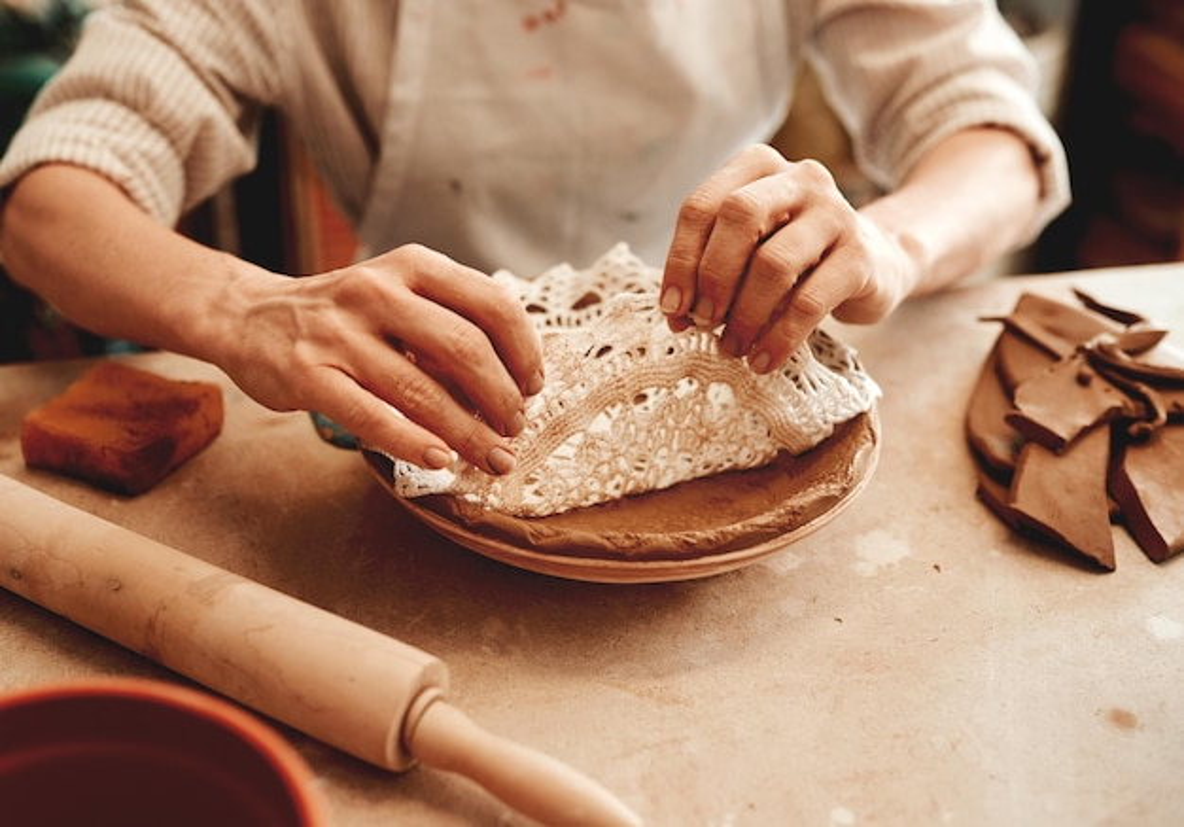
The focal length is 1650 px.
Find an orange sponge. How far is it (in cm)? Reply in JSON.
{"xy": [121, 426], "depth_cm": 86.9}
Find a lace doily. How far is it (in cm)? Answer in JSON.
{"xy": [644, 400], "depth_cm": 86.6}
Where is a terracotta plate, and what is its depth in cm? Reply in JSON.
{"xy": [670, 517], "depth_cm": 82.0}
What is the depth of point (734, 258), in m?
0.814
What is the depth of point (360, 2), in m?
1.055
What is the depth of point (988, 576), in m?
0.829
